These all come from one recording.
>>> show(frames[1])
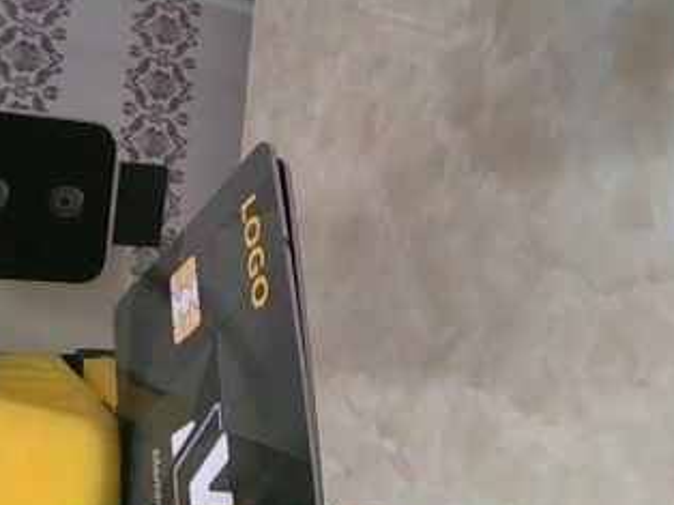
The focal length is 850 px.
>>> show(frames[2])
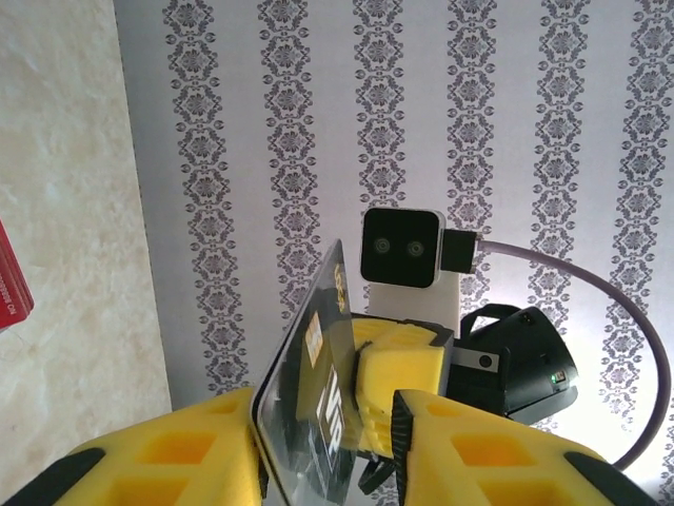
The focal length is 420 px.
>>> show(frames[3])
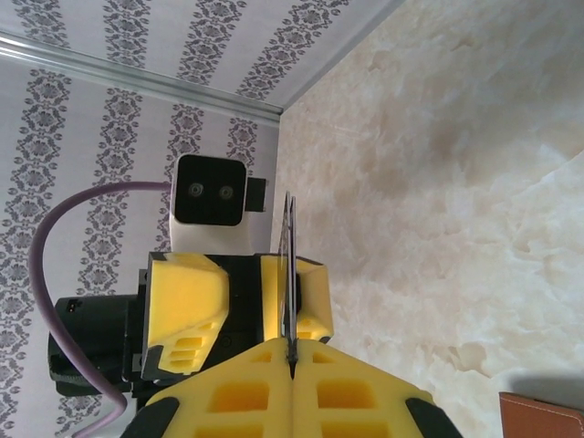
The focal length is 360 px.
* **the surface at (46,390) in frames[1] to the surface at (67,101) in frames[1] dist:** 70.1 cm.
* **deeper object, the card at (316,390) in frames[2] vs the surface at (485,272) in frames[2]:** The surface at (485,272) in frames[2].
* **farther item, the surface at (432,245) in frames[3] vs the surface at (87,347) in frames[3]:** The surface at (432,245) in frames[3].
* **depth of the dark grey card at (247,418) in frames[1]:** 9.7 cm.
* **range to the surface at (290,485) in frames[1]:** 8.6 cm.
